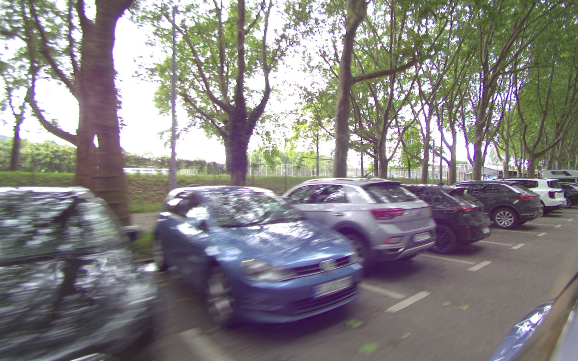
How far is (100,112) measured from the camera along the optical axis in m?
5.95

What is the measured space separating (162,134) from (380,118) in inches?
891

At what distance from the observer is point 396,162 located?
2015 inches

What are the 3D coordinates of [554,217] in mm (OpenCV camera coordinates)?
(10568, 1551, 11731)

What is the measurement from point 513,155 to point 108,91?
69366mm

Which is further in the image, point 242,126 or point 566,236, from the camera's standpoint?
point 242,126

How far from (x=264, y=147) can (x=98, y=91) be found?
29.9 metres

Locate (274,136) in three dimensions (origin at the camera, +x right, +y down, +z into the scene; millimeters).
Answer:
(-1257, -4423, 34055)

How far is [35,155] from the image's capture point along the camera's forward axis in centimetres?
1172

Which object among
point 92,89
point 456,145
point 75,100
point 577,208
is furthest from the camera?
point 456,145

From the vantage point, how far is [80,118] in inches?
897

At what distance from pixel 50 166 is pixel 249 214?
11.1 m

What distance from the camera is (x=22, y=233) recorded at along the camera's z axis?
3.75 m

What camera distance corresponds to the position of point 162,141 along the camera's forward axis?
32.2 meters

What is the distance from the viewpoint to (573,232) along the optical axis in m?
8.48

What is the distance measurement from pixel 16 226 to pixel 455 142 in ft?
122

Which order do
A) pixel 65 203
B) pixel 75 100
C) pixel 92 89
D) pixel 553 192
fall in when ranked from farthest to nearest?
pixel 75 100
pixel 553 192
pixel 92 89
pixel 65 203

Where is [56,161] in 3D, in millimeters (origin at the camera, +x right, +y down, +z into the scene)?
(-9271, -604, 12106)

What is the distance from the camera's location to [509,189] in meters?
9.54

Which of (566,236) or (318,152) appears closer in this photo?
(566,236)

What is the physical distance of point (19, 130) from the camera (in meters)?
19.3

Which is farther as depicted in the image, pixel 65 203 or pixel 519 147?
pixel 519 147

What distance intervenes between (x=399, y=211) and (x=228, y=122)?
1311cm
